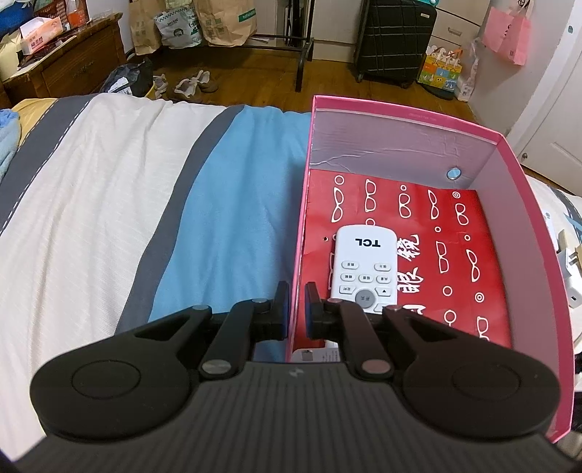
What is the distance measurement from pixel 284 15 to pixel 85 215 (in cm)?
153.2

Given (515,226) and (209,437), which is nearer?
(209,437)

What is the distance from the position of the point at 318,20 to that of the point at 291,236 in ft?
4.615

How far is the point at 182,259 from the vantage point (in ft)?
0.792

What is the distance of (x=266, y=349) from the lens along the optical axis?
196 mm

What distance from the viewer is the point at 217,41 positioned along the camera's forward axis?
3.382 feet

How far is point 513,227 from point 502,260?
0.035 m

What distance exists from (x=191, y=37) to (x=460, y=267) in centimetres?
139.6

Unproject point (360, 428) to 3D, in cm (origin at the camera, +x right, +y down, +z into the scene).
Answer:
(1.3, 4.0, 4.1)

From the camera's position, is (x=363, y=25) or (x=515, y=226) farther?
(x=363, y=25)

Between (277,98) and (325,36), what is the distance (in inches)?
21.34

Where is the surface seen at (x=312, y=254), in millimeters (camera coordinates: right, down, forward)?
(17, 27, 235)

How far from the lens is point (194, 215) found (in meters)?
0.267

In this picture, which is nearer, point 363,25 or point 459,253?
point 459,253

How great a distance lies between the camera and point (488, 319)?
0.186 metres

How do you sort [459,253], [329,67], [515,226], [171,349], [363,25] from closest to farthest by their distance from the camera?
[171,349] → [515,226] → [459,253] → [363,25] → [329,67]

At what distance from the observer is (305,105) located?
109.5 cm

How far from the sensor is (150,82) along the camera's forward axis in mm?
721

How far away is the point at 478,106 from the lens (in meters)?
1.204

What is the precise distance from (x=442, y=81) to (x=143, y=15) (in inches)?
65.61

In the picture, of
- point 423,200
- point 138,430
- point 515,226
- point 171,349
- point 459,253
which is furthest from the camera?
point 423,200

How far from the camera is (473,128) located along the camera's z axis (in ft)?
0.693

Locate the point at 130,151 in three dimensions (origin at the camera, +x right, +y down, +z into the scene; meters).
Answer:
(-0.221, -0.098, 0.313)
